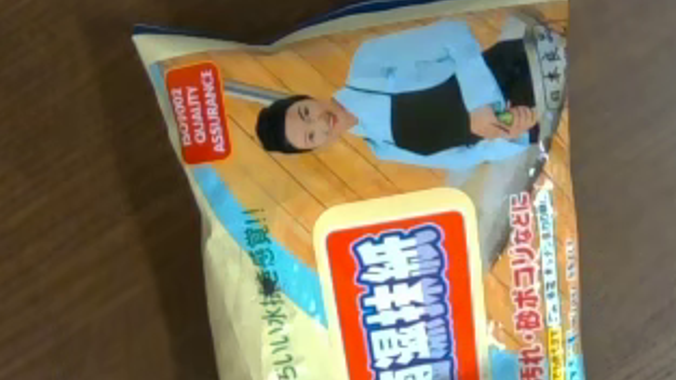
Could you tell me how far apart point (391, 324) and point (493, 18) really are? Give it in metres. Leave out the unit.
0.099
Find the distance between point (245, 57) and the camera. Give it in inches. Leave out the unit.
8.2
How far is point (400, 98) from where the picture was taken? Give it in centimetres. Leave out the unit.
20.8
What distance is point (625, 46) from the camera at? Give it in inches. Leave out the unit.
9.8
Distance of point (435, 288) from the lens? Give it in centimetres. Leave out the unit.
21.9
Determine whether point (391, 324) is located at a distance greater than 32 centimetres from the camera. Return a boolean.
false
